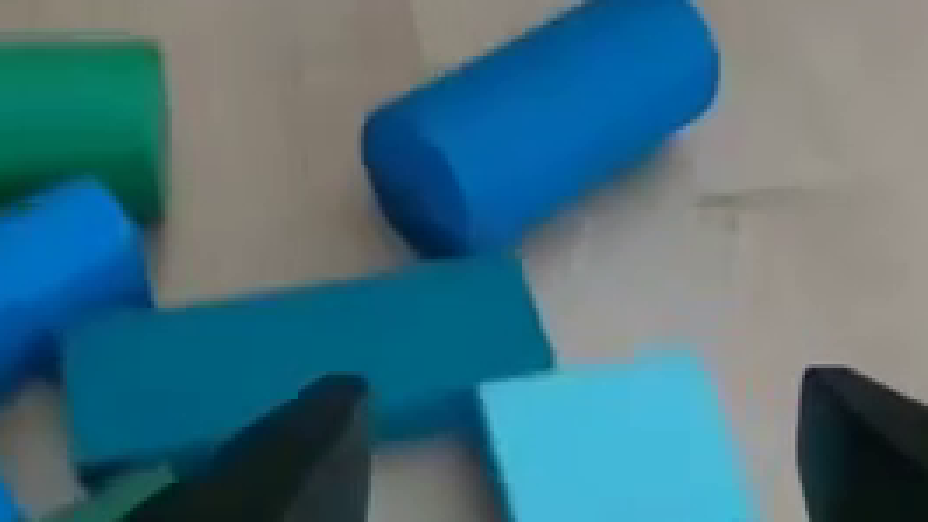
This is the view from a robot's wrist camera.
Query: Can I get the width of the blue cylinder located at (548, 113) in centimetres? Roughly is fine.
Result: Around 3 cm
Query: If I'm looking through this camera, how far away is the light blue block located at (625, 495) in centimetres? Roughly is fine.
Result: Around 16 cm
Query: What size is the blue cylinder located at (548, 113) along its longest edge in centimetres? Roughly is fine.
Result: Around 7 cm
Query: What depth does the camera see the blue cylinder located at (548, 113) at in centimetres? Roughly is fine.
Result: Around 19 cm
